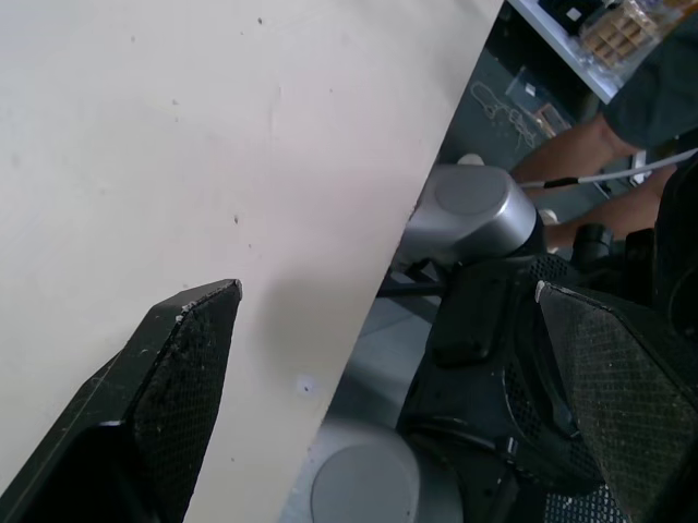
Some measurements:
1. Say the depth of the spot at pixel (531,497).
From where the picture was taken, the spot at pixel (531,497) is about 253 millimetres away.
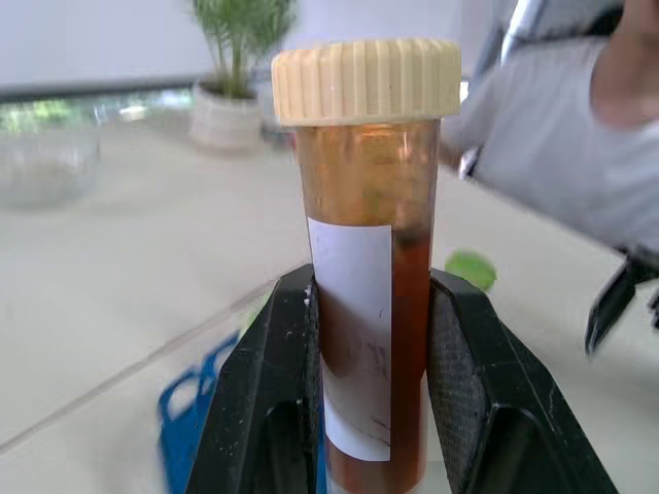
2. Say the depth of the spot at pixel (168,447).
From where the picture was taken, the spot at pixel (168,447) is about 223 millimetres away.
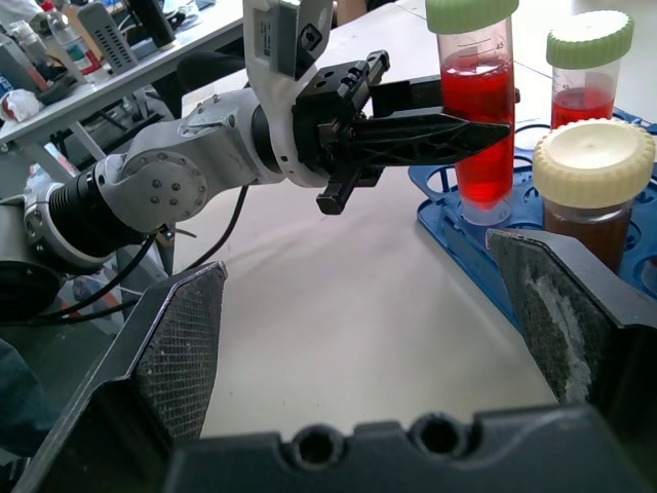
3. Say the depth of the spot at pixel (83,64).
From where the picture was taken, the spot at pixel (83,64) is about 1296 millimetres away.
